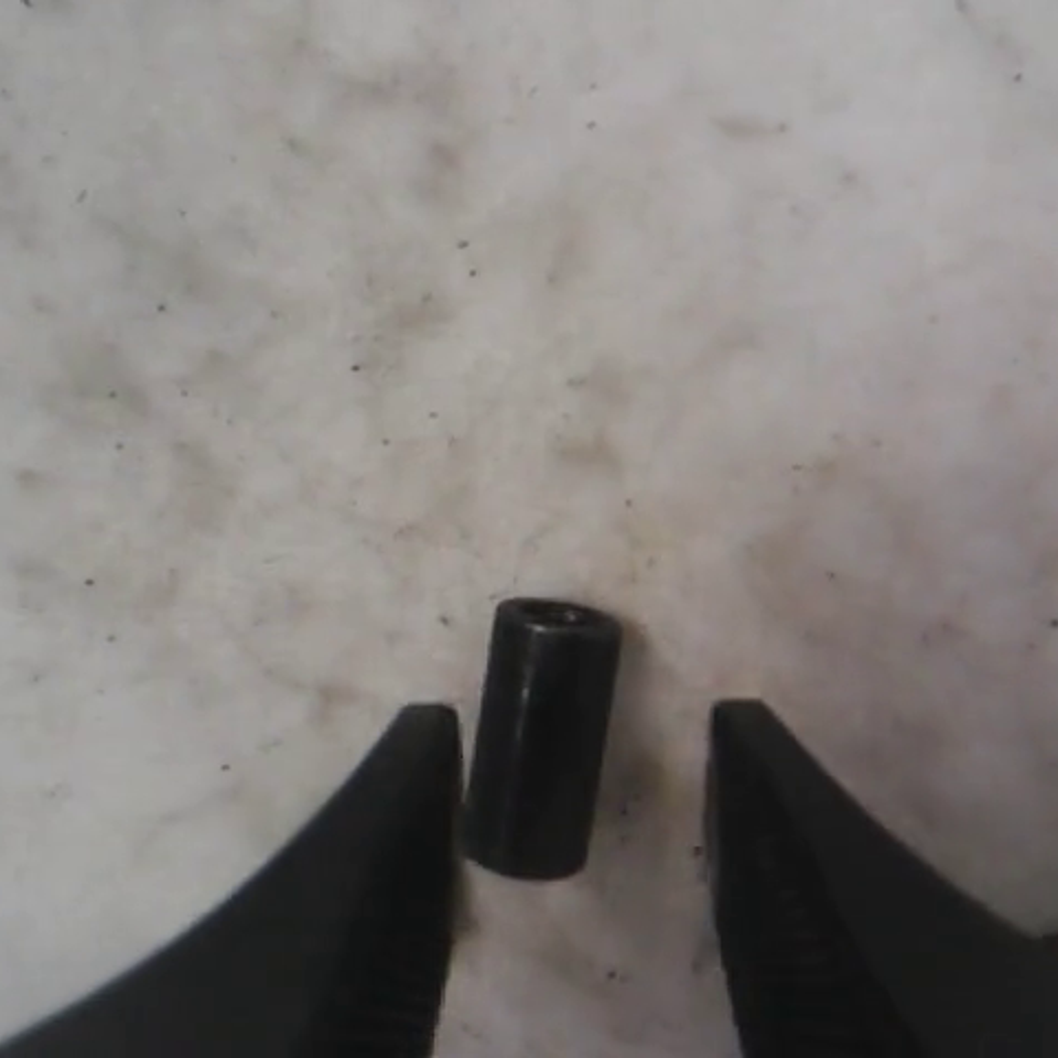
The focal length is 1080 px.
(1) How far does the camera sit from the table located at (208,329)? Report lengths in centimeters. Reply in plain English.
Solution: The table located at (208,329) is at a depth of 15.7 cm.
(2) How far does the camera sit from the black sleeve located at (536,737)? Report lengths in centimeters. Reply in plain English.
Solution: The black sleeve located at (536,737) is at a depth of 14.1 cm.
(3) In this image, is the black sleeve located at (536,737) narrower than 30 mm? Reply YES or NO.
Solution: YES
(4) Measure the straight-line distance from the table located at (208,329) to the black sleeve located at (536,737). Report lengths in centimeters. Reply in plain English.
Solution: Going straight from the table located at (208,329) to the black sleeve located at (536,737) covers 7.5 cm.
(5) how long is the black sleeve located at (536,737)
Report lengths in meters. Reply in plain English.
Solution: End to end, the black sleeve located at (536,737) spans about 0.036 m.
